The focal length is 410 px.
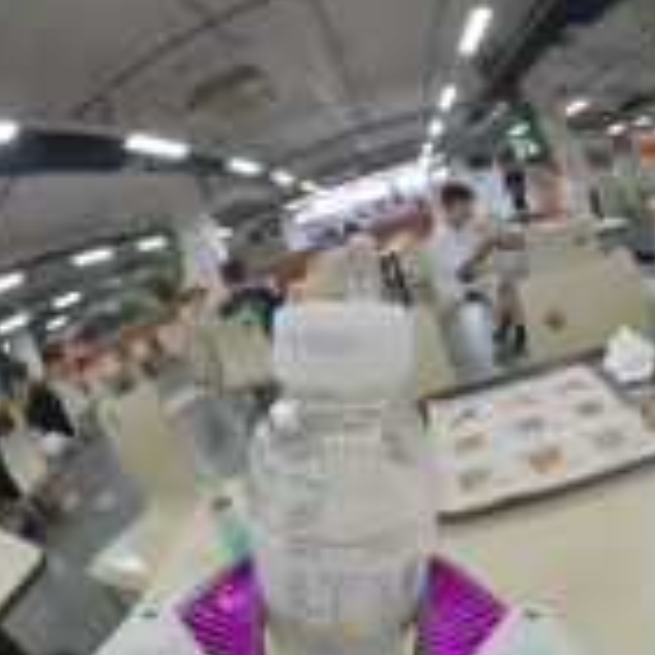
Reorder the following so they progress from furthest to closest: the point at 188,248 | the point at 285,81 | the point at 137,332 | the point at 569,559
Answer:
the point at 188,248, the point at 137,332, the point at 285,81, the point at 569,559

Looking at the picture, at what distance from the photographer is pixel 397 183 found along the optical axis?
24.772 feet

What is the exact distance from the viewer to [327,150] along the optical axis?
7.579 metres

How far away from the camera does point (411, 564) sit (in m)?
0.091

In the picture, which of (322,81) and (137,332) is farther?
(137,332)

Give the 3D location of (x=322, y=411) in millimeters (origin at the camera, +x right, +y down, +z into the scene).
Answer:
(-1, 19, 94)

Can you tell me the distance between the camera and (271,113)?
18.922 ft

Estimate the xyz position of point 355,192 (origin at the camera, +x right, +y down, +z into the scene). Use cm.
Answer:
(51.6, -266.3, 765.2)

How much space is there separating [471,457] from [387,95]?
741.3 centimetres

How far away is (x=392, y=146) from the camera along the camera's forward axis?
7.646m

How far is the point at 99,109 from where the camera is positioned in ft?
11.302

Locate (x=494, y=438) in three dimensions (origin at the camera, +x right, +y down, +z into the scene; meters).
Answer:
(0.213, 0.136, 0.472)

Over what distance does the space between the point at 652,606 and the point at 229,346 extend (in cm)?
221.2

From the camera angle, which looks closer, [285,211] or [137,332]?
[137,332]

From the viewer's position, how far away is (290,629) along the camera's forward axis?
9.5 centimetres

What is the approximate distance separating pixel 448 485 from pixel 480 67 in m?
7.866

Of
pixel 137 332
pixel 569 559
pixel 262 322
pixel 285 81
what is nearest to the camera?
pixel 569 559

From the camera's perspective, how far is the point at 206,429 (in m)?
3.820

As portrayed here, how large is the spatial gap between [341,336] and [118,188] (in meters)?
6.987

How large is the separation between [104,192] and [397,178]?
530.9cm

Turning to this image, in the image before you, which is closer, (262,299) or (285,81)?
(262,299)

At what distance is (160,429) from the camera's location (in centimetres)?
111.6

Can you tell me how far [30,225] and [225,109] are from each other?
3345mm
